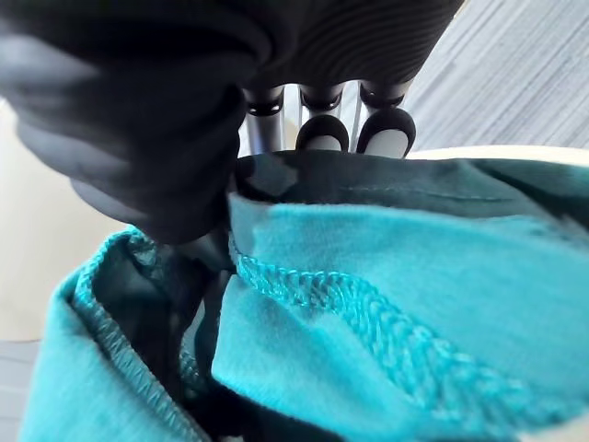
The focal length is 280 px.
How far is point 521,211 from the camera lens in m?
0.067

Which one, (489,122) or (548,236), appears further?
(489,122)

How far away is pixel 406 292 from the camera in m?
0.061

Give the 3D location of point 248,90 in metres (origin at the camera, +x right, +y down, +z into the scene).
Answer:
(-0.011, -0.039, 0.078)

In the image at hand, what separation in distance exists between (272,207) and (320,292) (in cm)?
2.3

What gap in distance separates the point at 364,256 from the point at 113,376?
0.199 ft

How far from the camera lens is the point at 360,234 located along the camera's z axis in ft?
0.208

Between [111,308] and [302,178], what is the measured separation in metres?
0.062

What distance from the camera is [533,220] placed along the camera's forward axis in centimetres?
6.4

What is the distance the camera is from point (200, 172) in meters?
0.060

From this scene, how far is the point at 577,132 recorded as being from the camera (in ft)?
1.740

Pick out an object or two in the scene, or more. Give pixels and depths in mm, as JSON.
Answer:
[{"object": "teal cloth", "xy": [386, 305], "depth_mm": 60}]

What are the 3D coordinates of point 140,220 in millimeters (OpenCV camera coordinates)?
(-33, -3, 63)

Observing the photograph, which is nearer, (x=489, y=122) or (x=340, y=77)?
(x=340, y=77)

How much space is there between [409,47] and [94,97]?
6.2 cm

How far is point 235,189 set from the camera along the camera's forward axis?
0.237 ft

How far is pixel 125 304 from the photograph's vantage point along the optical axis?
3.05 inches
